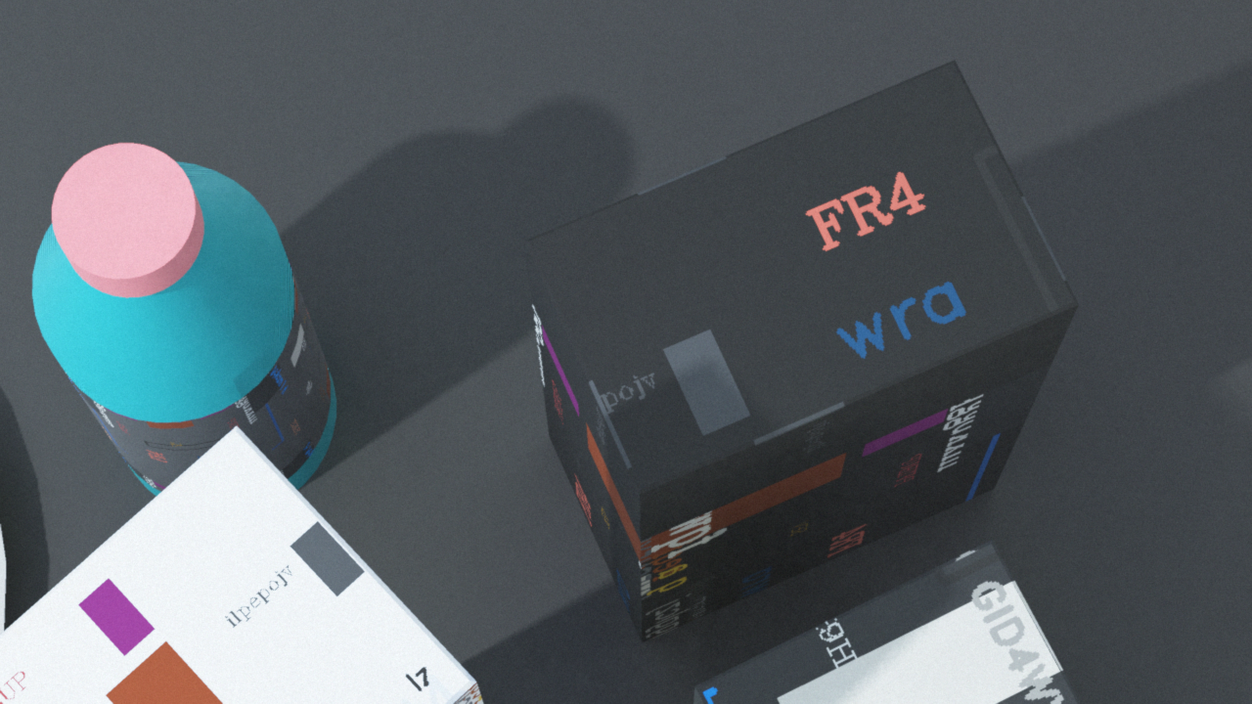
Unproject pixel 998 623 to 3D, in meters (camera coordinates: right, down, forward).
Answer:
(0.075, 0.055, 0.614)

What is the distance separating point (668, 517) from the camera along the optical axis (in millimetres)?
649

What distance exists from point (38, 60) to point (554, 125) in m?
0.140

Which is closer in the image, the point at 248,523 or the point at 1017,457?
the point at 248,523

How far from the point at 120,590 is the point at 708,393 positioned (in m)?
0.165

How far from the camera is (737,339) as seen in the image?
62.5 centimetres

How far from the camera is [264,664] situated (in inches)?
19.29

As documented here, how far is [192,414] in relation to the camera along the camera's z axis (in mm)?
687

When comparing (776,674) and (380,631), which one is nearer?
(380,631)

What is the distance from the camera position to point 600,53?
81.8 centimetres

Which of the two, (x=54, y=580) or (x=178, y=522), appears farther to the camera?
(x=54, y=580)

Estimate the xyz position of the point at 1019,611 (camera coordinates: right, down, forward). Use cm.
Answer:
(7.9, 5.2, 61.5)

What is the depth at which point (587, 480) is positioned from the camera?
28.68 inches

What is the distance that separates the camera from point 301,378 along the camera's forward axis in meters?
0.726

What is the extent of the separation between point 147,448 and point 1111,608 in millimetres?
246

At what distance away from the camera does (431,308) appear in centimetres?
79.8

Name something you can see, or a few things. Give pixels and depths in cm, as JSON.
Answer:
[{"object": "box", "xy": [795, 347], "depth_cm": 62.5}]

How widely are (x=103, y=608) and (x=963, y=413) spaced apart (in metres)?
0.247
